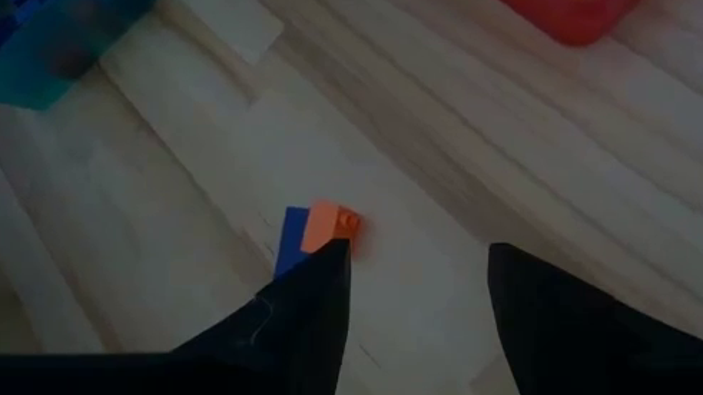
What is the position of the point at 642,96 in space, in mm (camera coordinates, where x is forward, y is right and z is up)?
(255, 167, 58)

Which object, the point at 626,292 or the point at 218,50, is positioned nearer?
the point at 626,292

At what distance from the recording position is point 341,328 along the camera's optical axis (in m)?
0.10

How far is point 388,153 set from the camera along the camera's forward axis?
0.31 metres

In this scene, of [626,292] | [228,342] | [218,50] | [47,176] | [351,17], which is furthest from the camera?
[47,176]

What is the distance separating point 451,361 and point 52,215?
1.163 ft

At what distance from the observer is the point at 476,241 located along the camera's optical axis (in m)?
0.28

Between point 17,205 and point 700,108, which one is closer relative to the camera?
point 700,108

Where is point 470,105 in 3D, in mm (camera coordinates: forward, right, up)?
(292, 76, 59)

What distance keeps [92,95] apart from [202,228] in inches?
7.14

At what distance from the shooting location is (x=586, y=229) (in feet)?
0.83

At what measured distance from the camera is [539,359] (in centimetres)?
8.0

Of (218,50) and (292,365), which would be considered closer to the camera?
(292,365)

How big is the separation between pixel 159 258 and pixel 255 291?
3.50 inches

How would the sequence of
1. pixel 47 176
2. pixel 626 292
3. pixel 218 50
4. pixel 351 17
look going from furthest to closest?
pixel 47 176 > pixel 218 50 > pixel 351 17 > pixel 626 292

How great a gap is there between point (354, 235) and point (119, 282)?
19.8 centimetres

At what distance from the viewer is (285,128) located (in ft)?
1.12

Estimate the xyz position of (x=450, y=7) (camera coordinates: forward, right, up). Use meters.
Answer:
(0.310, 0.068, 0.130)

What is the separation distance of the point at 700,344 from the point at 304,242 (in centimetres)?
23.5

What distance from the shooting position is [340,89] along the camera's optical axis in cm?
33.0

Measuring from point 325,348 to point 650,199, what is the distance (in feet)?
0.77

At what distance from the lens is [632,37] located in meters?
0.26

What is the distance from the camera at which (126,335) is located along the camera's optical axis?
360 millimetres
